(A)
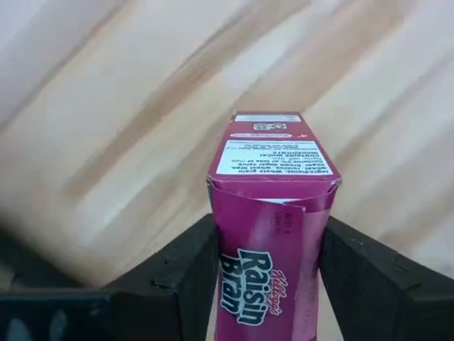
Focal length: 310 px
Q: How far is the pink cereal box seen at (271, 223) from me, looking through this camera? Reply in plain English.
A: About 8.8 centimetres from the camera.
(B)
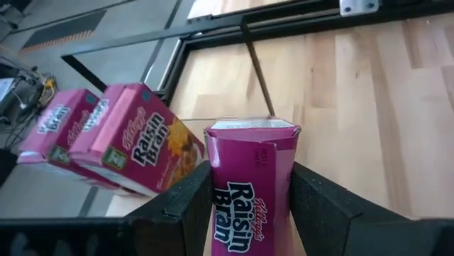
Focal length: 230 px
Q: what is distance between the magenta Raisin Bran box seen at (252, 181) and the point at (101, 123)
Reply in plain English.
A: About 13.5 centimetres, straight-line.
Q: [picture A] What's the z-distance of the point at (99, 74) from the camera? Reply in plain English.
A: It's roughly 21.2 centimetres from the lens.
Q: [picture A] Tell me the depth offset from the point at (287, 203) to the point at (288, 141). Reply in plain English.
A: by 3.9 centimetres
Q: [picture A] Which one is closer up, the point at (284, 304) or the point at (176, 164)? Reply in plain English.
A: Going with the point at (284, 304).
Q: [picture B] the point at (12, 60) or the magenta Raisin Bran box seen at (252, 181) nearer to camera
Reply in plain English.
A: The magenta Raisin Bran box seen at (252, 181) is in front.
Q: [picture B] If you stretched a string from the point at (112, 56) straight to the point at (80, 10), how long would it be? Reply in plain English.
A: I'd say 172.5 centimetres.
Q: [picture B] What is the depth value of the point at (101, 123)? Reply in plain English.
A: I'd say 17.1 centimetres.
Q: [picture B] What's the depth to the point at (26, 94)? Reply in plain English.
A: That's 243.5 centimetres.
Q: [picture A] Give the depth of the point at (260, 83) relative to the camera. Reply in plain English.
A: I'd estimate 22.1 centimetres.
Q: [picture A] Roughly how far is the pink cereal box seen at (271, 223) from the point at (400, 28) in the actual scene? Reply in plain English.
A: I'd say 20.8 centimetres.
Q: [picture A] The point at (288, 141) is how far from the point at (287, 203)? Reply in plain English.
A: Around 4.5 centimetres, point to point.
